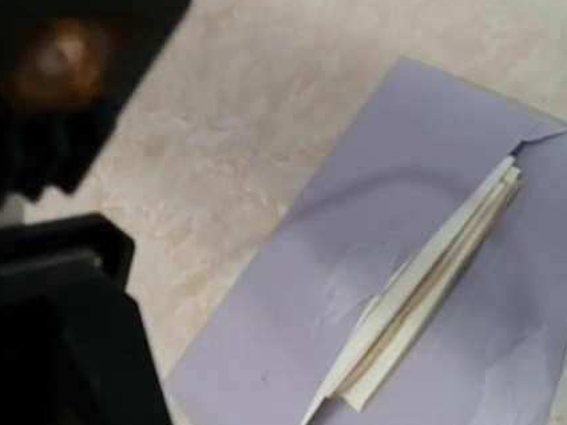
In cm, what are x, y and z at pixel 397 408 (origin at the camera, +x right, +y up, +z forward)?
(5.0, -8.6, 29.1)

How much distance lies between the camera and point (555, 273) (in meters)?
0.28

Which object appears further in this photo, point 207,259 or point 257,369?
point 207,259

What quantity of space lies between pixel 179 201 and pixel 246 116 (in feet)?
0.21

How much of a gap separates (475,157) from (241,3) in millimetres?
218

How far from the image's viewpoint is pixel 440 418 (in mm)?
279

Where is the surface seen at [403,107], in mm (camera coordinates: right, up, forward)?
(62, 54, 349)

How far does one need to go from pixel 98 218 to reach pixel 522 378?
18.9 centimetres

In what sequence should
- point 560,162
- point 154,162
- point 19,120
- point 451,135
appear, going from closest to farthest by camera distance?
1. point 19,120
2. point 560,162
3. point 451,135
4. point 154,162

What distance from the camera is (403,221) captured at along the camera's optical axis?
323 mm

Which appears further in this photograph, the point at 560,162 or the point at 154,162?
the point at 154,162

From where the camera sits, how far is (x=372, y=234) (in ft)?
1.08

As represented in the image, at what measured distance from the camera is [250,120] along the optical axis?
1.332 feet

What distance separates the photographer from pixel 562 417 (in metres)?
0.25

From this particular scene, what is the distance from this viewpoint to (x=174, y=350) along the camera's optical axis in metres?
0.37

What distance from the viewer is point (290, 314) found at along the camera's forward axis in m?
0.34

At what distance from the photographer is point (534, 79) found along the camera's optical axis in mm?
313

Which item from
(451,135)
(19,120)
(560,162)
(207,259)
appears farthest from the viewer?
(207,259)

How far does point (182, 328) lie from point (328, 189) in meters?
0.11

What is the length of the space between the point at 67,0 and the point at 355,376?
0.25 meters

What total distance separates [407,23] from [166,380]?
23.8 cm

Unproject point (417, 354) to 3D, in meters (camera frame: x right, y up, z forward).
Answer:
(0.059, -0.063, 0.296)

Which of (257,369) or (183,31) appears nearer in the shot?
(257,369)
